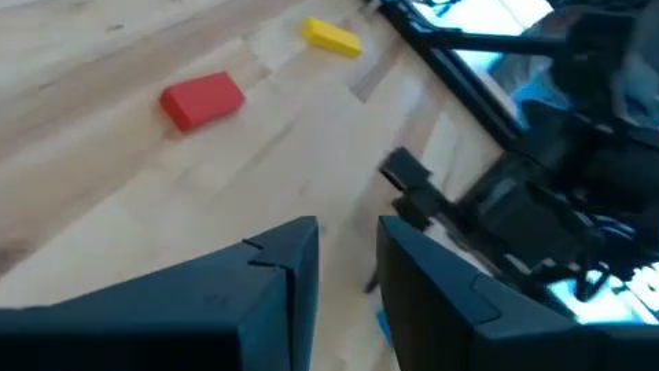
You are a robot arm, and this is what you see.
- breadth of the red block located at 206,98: 3.4 centimetres.
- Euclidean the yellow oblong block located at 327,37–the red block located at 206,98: 20.4 centimetres.
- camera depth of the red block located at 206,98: 32.6 centimetres.
